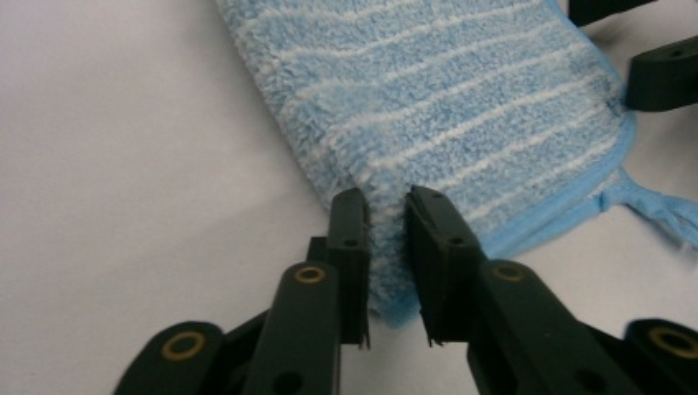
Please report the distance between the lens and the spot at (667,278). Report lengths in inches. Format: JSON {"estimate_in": 5.9}
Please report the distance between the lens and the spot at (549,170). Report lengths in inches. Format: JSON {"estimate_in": 5.4}
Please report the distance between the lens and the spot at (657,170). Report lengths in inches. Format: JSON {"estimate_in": 6.9}
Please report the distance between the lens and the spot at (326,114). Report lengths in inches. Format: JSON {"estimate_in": 3.8}
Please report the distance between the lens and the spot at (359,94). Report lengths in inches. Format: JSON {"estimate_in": 4.4}
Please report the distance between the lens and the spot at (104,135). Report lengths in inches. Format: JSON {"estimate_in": 4.3}
